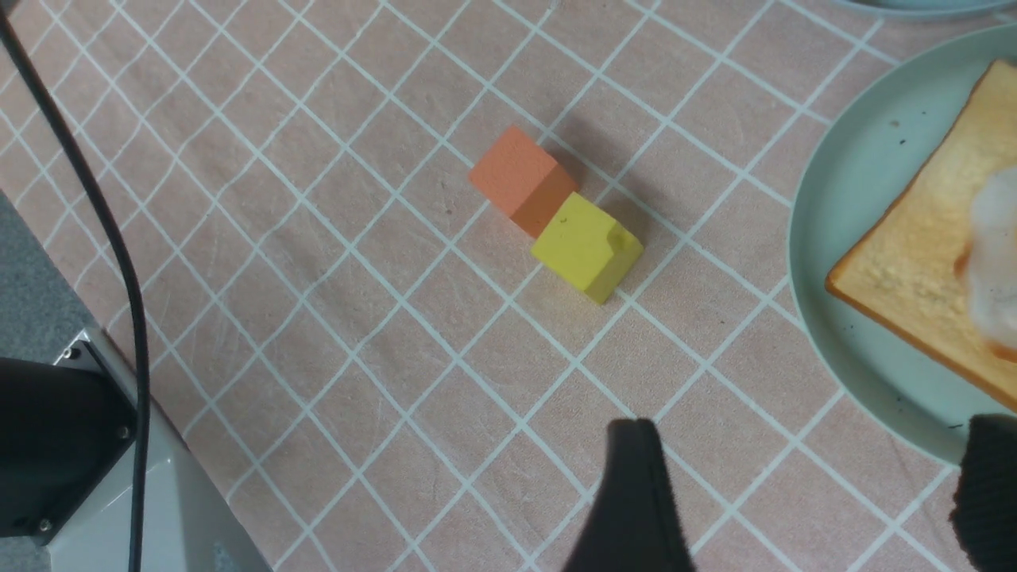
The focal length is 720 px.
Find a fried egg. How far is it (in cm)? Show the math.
Location: (992, 261)
Edge pixels: (986, 183), (986, 341)
Span in the image = 341 − 183 = 158 px
Real span ≈ 6.3 cm
Depth = focal length × real span / span in the image = 720 × 6.3 / 158 = 28.7 cm
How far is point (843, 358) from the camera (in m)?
0.298
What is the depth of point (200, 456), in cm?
41.9
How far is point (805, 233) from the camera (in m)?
0.316
